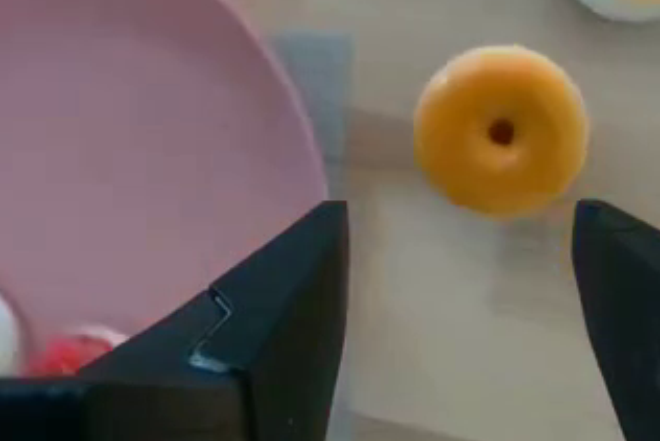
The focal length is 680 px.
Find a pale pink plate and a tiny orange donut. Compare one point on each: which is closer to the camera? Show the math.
Pale pink plate: pixel (40, 134), depth ≈ 23.0 cm
Tiny orange donut: pixel (500, 118), depth ≈ 19.5 cm
Comparison: 19.5 < 23.0
Answer: tiny orange donut
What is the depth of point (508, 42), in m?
0.21
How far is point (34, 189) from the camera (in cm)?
23.1
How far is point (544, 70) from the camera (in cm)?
19.2
